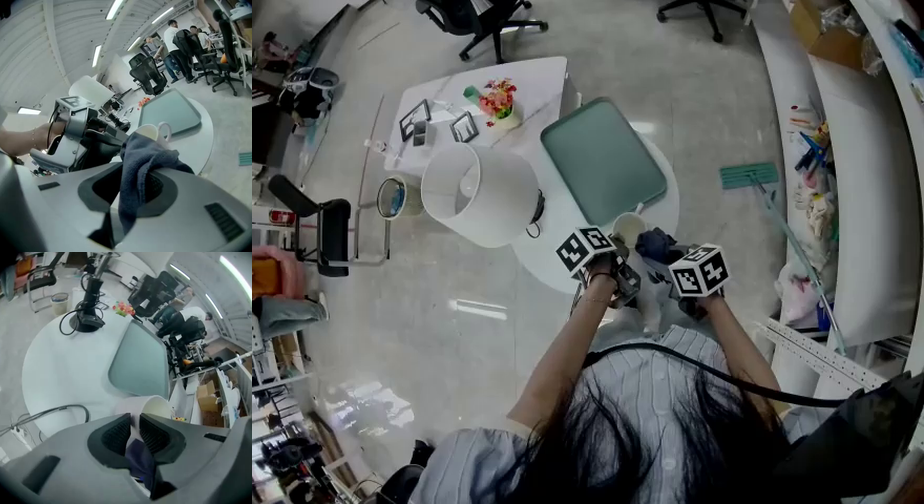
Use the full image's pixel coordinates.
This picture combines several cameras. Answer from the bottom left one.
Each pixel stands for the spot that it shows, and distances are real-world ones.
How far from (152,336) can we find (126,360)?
250 millimetres

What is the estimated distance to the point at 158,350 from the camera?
33.7cm

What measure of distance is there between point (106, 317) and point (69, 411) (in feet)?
1.028

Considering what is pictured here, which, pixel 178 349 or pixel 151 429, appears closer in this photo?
pixel 151 429

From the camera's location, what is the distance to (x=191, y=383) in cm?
176.2

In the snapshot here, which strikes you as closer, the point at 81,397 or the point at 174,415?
the point at 81,397

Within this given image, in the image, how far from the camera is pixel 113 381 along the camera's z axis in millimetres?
184

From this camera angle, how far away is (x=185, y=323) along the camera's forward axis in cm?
97.4

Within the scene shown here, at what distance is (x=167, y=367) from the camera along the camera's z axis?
31.4 cm

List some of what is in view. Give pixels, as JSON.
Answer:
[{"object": "mug", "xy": [151, 406]}]

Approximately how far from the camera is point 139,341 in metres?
0.283

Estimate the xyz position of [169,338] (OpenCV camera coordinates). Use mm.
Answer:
(968, -920, 1415)

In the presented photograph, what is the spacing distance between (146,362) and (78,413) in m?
0.251

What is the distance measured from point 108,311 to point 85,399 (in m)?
0.335

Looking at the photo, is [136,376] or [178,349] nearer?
[136,376]

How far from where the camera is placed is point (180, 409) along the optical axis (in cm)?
116.0

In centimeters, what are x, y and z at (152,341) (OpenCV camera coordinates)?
(13.2, -18.7, 33.7)

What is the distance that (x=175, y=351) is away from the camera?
1274mm
